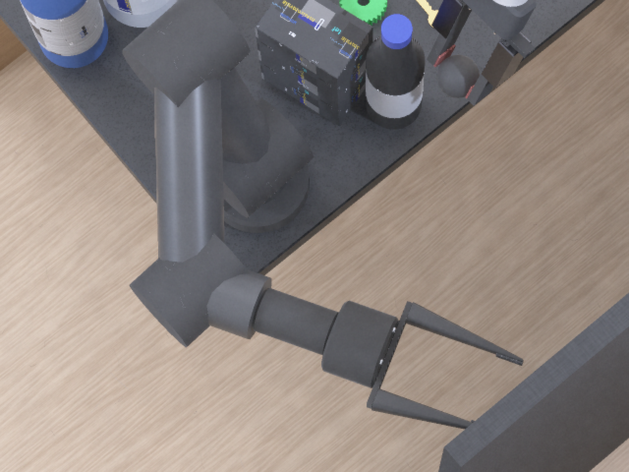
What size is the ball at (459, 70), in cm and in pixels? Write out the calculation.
True span ≈ 4.0 cm
Endpoints: (444, 91), (469, 58)
Span in pixels = √((469 - 444)² + (91 - 58)²) = 41 px
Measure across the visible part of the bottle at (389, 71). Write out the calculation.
True span ≈ 5.8 cm
Endpoints: (366, 71), (424, 71)
Span in pixels = 424 - 366 = 58 px
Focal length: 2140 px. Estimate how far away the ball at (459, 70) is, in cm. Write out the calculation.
Depth = focal length · true span / span in pixels = 2140 · 4.0 / 41 = 208.8 cm
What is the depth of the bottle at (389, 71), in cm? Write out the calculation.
Depth = focal length · true span / span in pixels = 2140 · 5.8 / 58 = 214.0 cm
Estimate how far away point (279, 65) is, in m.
2.219
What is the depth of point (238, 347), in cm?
316.9
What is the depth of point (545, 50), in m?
3.273
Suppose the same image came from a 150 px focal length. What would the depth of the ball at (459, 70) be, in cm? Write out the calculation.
Depth = focal length · true span / span in pixels = 150 · 4.0 / 41 = 14.6 cm
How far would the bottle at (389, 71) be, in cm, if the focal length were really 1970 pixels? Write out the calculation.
Depth = focal length · true span / span in pixels = 1970 · 5.8 / 58 = 197.0 cm
